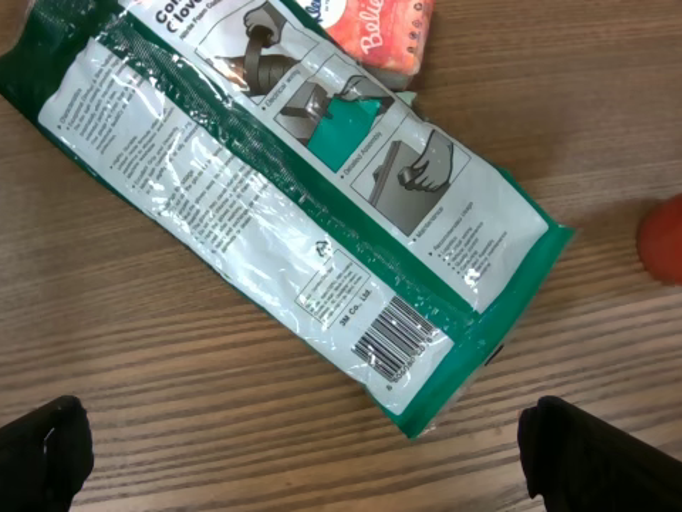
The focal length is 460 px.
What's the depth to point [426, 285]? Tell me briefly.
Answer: The range from the camera to point [426, 285] is 23.4 cm.
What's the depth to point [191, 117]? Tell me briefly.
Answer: The range from the camera to point [191, 117] is 21.1 cm.
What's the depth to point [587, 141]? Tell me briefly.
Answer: The range from the camera to point [587, 141] is 30.1 cm.
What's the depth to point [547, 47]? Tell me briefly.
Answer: The range from the camera to point [547, 47] is 30.0 cm.
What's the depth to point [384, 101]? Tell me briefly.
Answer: The range from the camera to point [384, 101] is 22.5 cm.
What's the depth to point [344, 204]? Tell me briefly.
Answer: The range from the camera to point [344, 204] is 22.1 cm.
